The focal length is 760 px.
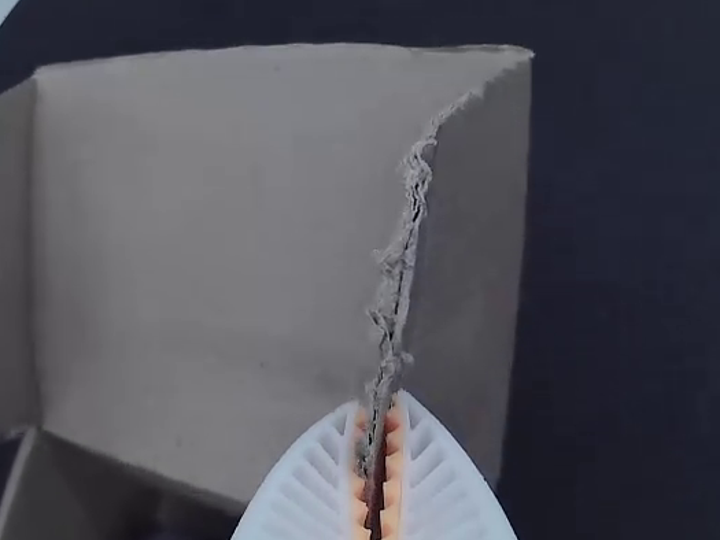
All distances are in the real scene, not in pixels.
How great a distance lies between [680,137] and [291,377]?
0.780 ft

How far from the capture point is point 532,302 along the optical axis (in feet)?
1.04

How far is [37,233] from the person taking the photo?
0.25m

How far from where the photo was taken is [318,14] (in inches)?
18.80

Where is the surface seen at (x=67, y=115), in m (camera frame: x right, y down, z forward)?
(-0.102, -0.055, 0.240)

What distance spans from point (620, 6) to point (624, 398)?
0.796ft

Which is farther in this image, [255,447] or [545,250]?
[545,250]

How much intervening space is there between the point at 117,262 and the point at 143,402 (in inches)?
1.82

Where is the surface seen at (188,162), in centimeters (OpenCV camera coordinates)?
(-5.2, -3.3, 22.2)

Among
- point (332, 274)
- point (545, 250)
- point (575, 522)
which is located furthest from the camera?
point (545, 250)

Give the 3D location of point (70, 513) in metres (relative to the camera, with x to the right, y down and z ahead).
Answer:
(-0.115, 0.095, 0.265)

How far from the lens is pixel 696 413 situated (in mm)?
268

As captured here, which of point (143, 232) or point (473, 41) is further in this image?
point (473, 41)

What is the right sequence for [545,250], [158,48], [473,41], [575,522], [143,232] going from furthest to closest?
1. [158,48]
2. [473,41]
3. [545,250]
4. [575,522]
5. [143,232]

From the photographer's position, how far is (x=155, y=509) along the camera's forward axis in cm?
30.7

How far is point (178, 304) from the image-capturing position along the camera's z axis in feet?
0.74

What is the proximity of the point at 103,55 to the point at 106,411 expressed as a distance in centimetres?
40.1

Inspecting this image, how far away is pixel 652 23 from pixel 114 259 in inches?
12.52

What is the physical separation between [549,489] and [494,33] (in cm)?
26.3

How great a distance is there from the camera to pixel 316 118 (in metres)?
0.20

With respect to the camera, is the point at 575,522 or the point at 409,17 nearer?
the point at 575,522

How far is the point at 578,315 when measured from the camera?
1.011 feet

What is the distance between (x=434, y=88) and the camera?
0.19 meters
